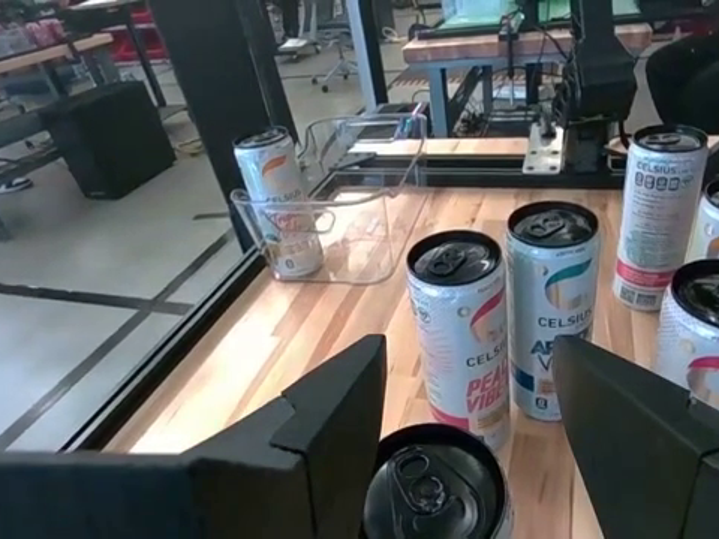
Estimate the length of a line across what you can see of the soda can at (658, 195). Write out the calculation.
Real size ≈ 15.9 cm
Edges: (635, 307), (673, 127)
Size in the image = √((673 - 635)² + (307 - 127)²) = 184 px
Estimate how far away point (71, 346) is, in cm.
195.3
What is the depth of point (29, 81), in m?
3.139
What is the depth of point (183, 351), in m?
0.469
